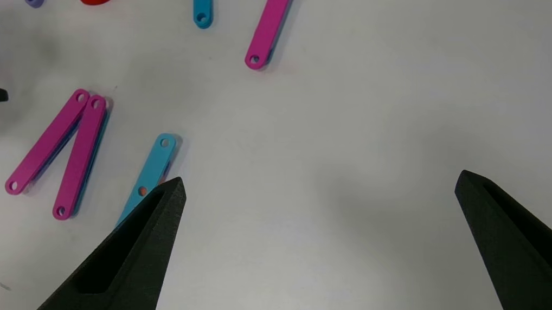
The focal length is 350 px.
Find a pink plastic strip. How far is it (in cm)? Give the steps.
Location: (56, 133)
Endpoints: (10, 194), (87, 92)
Size in the image = √((87 - 10)² + (194 - 92)²) = 128 px
Actual size ≈ 12.9 cm
Depth = focal length × actual size / size in the image = 350 × 12.9 / 128 = 35.3 cm
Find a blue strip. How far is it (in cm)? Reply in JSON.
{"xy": [154, 171], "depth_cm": 33.1}
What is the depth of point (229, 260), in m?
0.318
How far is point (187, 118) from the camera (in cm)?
34.8
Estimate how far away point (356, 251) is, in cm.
30.2
